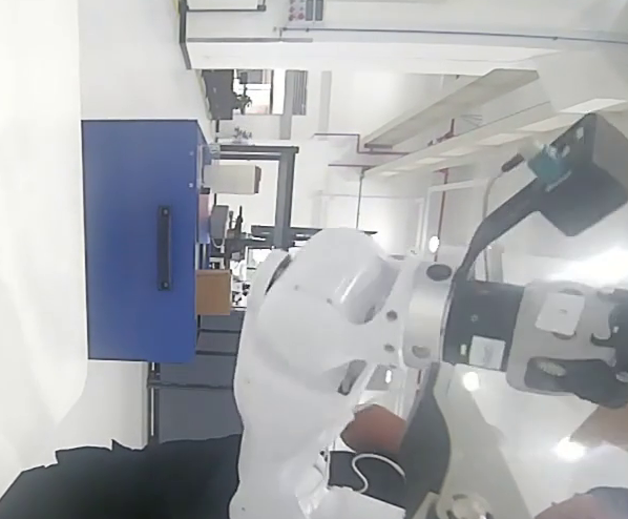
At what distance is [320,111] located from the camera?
8.629m

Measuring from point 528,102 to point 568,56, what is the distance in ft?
3.035

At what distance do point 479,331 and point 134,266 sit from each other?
594mm

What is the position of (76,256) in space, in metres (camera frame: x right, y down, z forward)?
(-0.312, -0.010, 0.632)

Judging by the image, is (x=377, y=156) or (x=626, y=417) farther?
(x=377, y=156)

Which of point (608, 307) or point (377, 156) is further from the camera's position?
point (377, 156)

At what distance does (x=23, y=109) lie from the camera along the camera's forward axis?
1.513ft

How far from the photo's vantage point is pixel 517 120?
7460mm

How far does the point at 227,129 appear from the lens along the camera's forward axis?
844.8 centimetres

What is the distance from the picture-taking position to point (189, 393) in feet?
15.582

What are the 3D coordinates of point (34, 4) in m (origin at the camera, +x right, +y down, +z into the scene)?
(-0.276, -0.260, 0.491)

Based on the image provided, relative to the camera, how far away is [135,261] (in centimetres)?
79.1

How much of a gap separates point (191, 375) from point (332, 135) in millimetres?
5219

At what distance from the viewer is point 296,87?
8480 mm

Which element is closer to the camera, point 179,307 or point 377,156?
point 179,307

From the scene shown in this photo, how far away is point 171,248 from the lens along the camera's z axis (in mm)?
811

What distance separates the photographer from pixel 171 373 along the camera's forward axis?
482.6 cm

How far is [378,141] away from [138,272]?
8.641 meters

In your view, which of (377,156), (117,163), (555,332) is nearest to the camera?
(555,332)

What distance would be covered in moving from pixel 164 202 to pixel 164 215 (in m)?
0.024

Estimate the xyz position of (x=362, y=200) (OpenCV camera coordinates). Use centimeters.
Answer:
(76.4, -95.0, 898.7)

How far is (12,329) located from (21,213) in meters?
0.115

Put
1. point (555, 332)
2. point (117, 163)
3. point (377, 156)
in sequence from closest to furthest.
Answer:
point (555, 332) → point (117, 163) → point (377, 156)
